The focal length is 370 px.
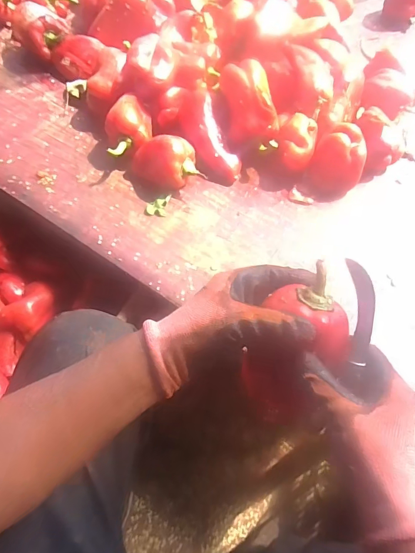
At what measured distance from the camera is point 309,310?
0.313 m

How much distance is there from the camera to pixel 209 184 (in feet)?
2.033

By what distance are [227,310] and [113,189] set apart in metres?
0.380

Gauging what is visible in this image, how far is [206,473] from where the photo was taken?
0.730 meters

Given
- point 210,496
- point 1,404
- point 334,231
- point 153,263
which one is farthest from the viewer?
point 210,496

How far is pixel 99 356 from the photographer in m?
0.307

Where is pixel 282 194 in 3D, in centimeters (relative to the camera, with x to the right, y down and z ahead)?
(12.4, -13.6, 61.9)

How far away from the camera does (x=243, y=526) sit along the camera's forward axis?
692 millimetres

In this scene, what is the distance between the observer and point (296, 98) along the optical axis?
611mm

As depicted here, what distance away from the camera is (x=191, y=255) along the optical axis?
21.73 inches

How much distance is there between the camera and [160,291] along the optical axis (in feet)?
1.701

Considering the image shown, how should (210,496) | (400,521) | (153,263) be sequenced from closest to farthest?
(400,521), (153,263), (210,496)

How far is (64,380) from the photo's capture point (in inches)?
11.87

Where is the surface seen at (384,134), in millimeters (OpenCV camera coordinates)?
(286, -230, 601)

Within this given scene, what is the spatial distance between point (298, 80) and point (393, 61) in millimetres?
270

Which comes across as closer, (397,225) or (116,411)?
(116,411)

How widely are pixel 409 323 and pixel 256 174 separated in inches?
13.14

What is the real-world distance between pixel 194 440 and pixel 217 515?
13.7 centimetres

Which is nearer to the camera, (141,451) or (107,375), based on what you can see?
(107,375)

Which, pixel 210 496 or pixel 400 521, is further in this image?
pixel 210 496

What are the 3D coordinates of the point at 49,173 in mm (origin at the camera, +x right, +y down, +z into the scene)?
(-257, -168, 607)

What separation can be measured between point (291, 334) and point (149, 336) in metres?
0.115

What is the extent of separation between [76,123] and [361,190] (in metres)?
0.519
